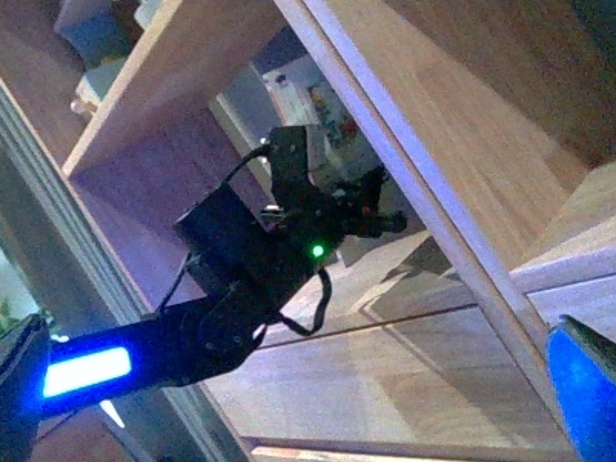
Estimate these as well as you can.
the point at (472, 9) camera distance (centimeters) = 50.3
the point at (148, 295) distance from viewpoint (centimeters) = 90.6
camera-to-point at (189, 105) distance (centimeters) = 89.9
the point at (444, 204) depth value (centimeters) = 43.9
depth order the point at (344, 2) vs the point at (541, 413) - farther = point at (541, 413)
